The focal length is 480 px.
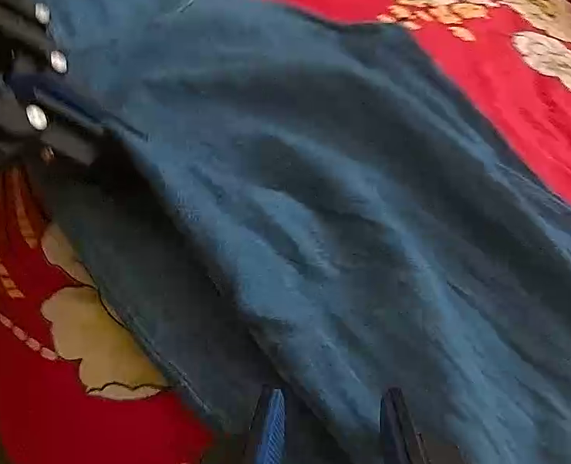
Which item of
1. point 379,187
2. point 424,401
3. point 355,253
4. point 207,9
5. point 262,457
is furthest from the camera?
point 207,9

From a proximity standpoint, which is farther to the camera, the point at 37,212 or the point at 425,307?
the point at 37,212

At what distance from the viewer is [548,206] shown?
204 mm

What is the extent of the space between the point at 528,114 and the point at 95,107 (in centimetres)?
29.8

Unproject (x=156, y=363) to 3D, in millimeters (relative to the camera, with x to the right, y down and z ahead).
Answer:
(-41, 40, 139)

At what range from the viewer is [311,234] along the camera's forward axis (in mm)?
166

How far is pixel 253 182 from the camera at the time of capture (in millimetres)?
181

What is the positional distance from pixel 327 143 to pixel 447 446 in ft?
0.464

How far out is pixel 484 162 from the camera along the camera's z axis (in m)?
0.185

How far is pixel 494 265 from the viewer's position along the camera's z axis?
0.571 feet

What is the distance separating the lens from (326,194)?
6.86 inches

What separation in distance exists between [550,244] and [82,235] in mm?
179

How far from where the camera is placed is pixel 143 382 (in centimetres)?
13.8

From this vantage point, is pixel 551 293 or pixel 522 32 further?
pixel 522 32

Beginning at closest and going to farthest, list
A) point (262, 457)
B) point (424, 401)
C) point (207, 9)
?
1. point (262, 457)
2. point (424, 401)
3. point (207, 9)

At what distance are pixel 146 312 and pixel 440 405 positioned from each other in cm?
9.7

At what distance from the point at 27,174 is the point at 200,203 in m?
0.087

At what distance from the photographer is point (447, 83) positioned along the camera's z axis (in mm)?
262

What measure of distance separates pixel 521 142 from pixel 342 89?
147 mm

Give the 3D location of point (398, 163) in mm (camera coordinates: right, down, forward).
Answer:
(47, -30, 196)

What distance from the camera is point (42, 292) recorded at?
0.154 m

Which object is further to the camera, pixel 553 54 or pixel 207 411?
pixel 553 54

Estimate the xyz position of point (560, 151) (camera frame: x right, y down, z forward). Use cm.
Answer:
(19.2, -6.2, 29.3)
